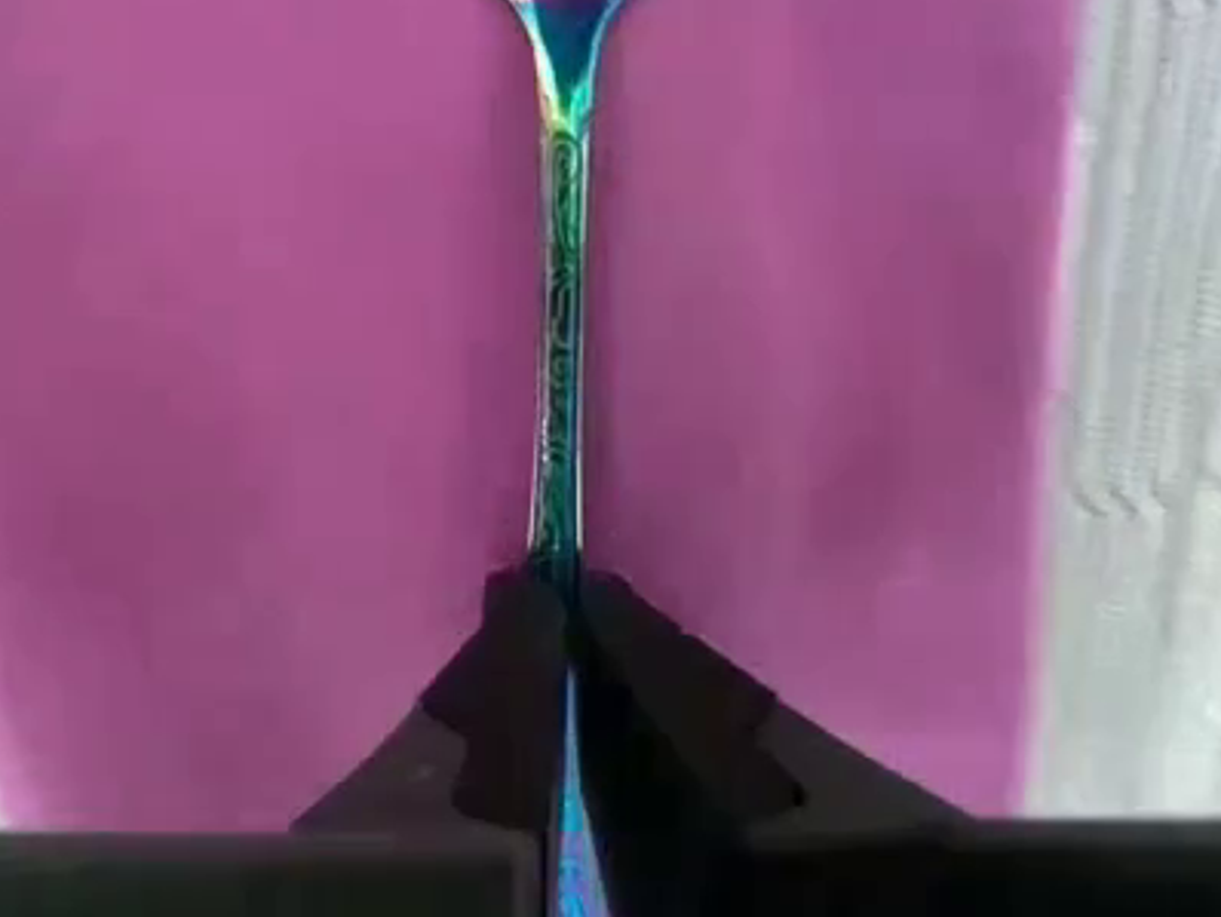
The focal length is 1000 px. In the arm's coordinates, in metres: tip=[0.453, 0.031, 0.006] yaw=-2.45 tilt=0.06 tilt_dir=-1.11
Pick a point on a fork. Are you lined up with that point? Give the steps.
Fork: at (559, 360)
Going straight down, the gripper lands at: (569, 599)
Gap right in the picture ~ -0.002 m
Gap up in the picture ~ 0.029 m
Picture right, in the arm's axes = (cos(yaw), sin(yaw)) = (cos(-2.45), sin(-2.45)) = (-0.770, -0.638)
Picture up, in the arm's axes = (-sin(yaw), cos(yaw)) = (0.638, -0.770)
Move = gap right * picture right + gap up * picture up = -0.002 * (-0.770, -0.638) + 0.029 * (0.638, -0.770) = (0.020, -0.021) m
Target = tip + move = (0.453, 0.031) + (0.020, -0.021) = (0.473, 0.010) m
Distance to move = sqrt(0.020**2 + (-0.021)**2) = 0.029 m
Lined up (within 0.02 m)? 0.029 >= 0.02, so no
